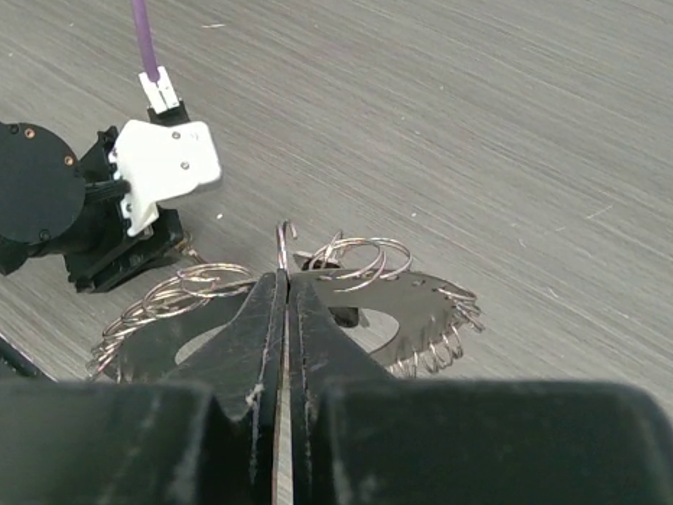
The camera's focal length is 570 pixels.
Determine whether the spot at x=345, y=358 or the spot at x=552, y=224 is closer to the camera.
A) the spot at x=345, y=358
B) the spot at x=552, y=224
A
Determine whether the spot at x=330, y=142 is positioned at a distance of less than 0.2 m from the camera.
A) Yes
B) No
B
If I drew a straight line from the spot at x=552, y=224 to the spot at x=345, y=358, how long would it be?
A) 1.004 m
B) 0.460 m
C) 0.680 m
B
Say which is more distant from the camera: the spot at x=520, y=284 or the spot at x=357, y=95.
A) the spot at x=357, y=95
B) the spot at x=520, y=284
A
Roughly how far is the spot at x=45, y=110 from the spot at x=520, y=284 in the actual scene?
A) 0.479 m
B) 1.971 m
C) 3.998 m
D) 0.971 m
A
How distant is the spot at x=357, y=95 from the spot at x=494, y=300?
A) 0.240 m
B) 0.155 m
A
